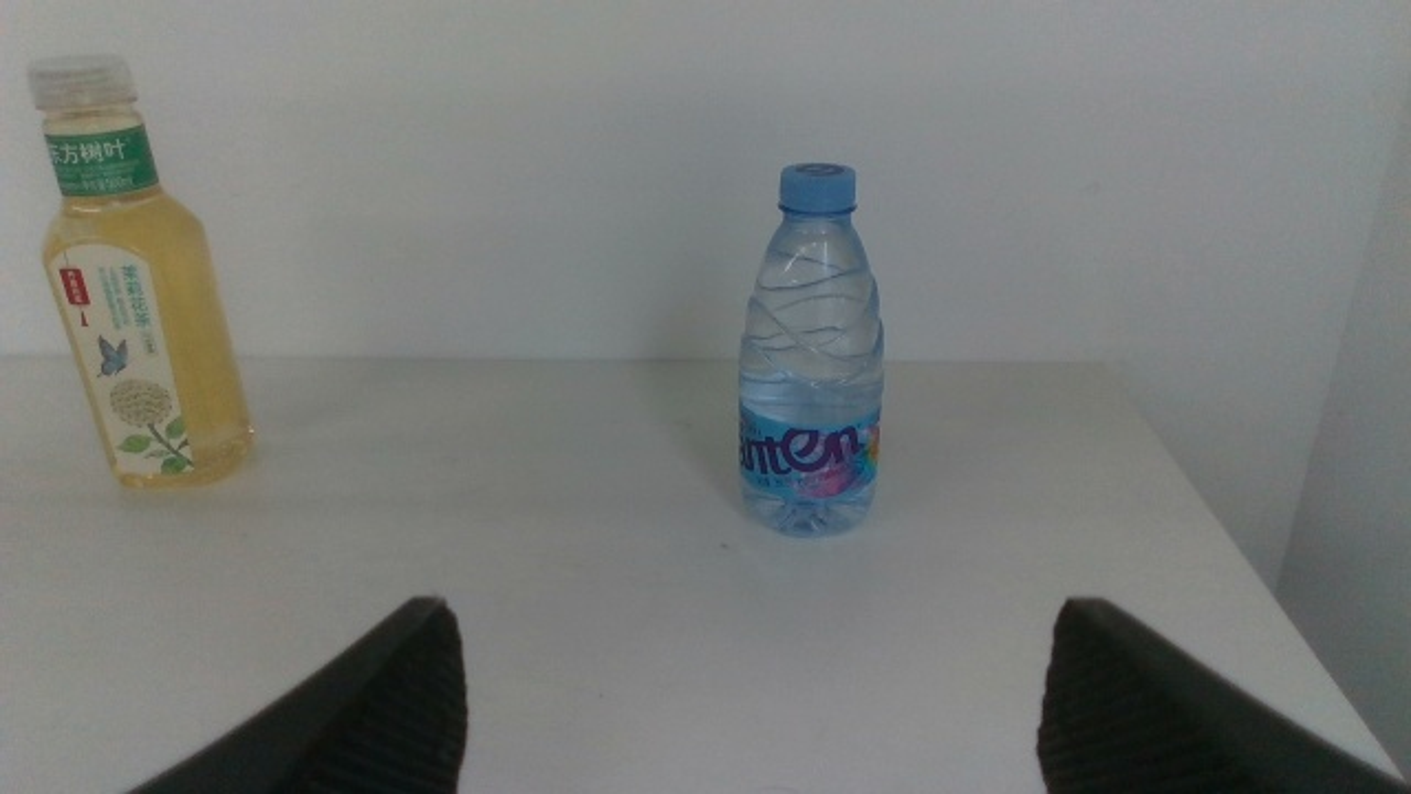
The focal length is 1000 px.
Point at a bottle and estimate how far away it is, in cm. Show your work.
Position in the image: (124, 243)
Edges: (76, 58), (183, 484)
Size in the image = √((183 - 76)² + (484 - 58)²) = 439 px
Physical size ≈ 20.5 cm
Distance from the camera = focal length × physical size / size in the image = 1000 × 20.5 / 439 = 46.7 cm
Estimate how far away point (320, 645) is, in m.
0.393
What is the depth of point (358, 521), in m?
0.477
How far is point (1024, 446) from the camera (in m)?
0.540
